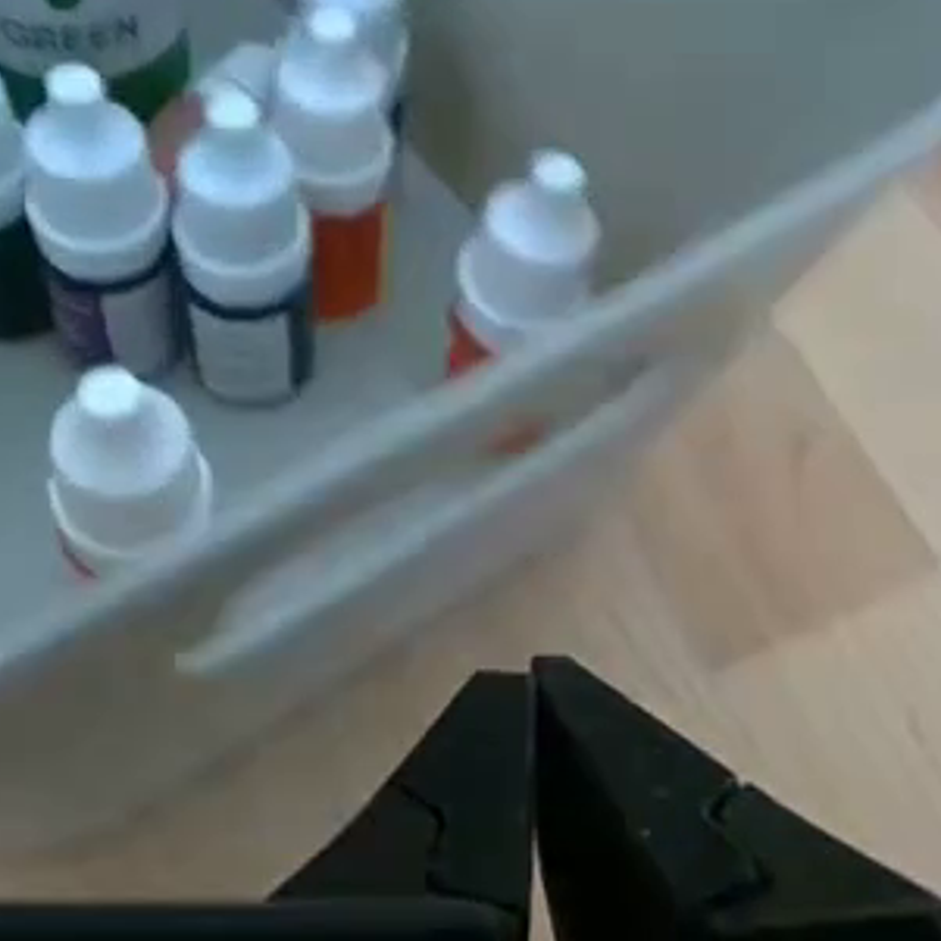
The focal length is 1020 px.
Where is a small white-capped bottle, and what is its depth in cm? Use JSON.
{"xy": [95, 186], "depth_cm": 13.5}
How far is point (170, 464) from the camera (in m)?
0.116
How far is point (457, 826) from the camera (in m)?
0.068
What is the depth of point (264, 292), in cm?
14.8
